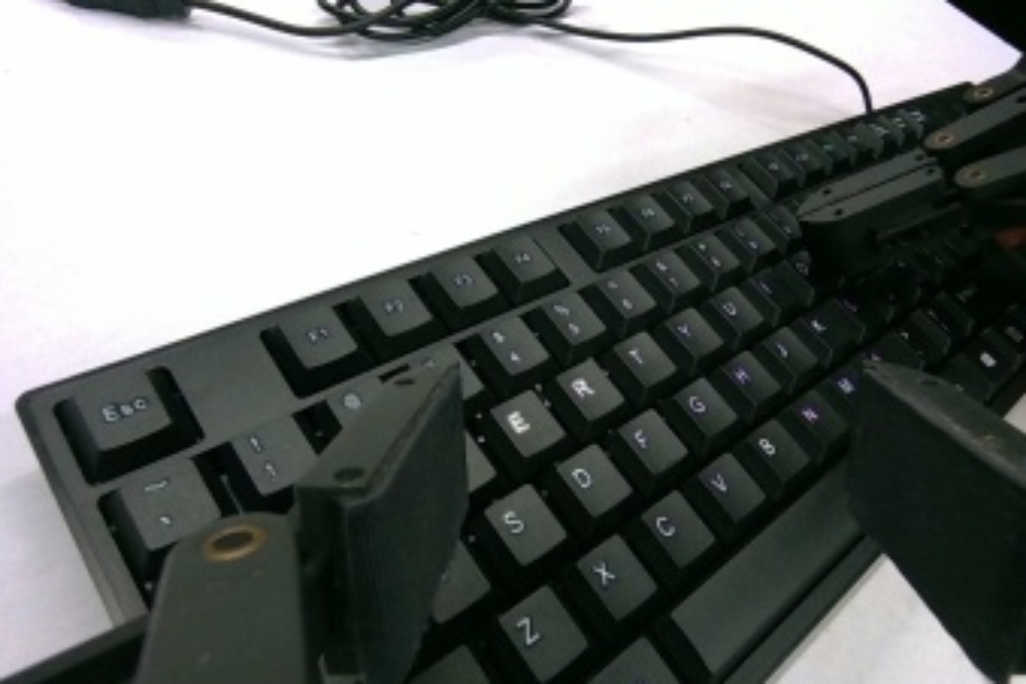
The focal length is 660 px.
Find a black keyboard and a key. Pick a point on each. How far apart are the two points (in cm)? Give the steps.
Black keyboard: pixel (652, 343), depth: about 17.3 cm
Key: pixel (125, 419), depth: about 12.2 cm
Gap in the image plane: about 10.3 cm
Depth gap = 17.3 - 12.2 = 5.1 cm
Total distance = sqrt(gap in the image plane^2 + depth gap^2) = sqrt(10.3^2 + 5.1^2) = 11.5 cm
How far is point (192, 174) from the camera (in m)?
0.189
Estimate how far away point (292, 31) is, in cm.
23.3
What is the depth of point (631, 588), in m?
0.135
